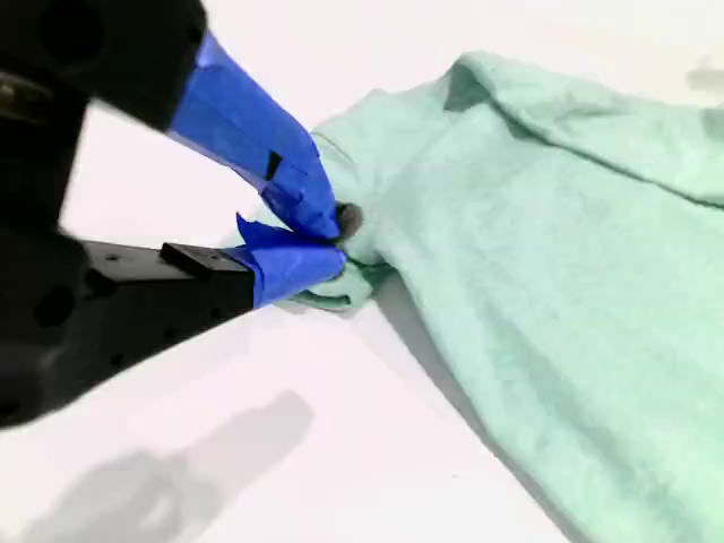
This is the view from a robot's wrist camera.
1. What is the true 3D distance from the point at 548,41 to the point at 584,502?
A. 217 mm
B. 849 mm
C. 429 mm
C. 429 mm
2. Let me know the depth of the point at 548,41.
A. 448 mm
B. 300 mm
A. 448 mm
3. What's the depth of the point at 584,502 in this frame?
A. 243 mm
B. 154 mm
B. 154 mm
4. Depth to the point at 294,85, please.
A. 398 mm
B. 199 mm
A. 398 mm
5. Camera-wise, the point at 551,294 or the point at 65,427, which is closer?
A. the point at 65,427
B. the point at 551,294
A. the point at 65,427
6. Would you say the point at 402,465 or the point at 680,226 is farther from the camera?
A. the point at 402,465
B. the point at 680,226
B. the point at 680,226
